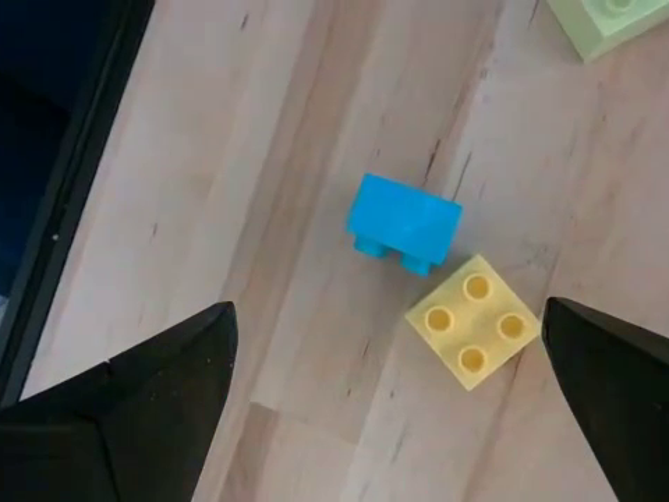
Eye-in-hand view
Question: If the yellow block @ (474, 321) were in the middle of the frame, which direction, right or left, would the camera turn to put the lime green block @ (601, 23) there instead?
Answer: right

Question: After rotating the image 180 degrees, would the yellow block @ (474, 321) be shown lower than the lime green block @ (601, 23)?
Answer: no

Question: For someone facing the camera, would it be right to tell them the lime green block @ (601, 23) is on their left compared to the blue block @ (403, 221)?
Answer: yes

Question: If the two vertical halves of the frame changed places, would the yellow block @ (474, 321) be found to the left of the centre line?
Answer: yes

